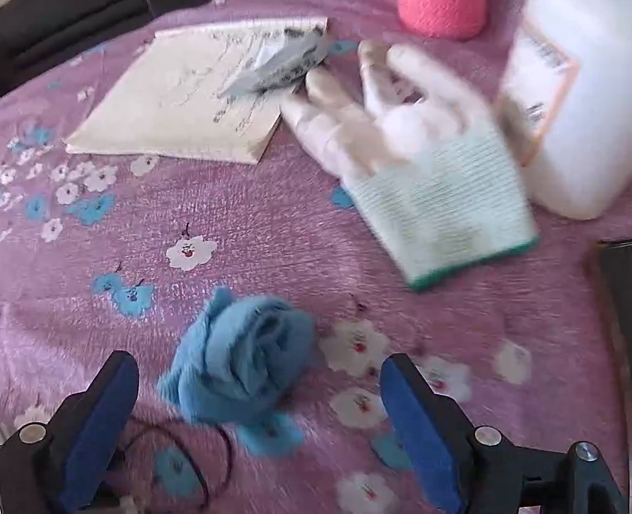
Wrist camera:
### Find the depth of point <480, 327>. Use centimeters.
Around 14.5cm.

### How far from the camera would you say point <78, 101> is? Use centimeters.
I'd say 31.5cm.

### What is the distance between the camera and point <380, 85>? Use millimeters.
Approximately 210mm.

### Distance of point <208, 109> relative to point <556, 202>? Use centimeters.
I'd say 22.9cm.

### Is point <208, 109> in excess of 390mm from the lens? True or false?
false

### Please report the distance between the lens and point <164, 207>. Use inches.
The depth is 8.3in.

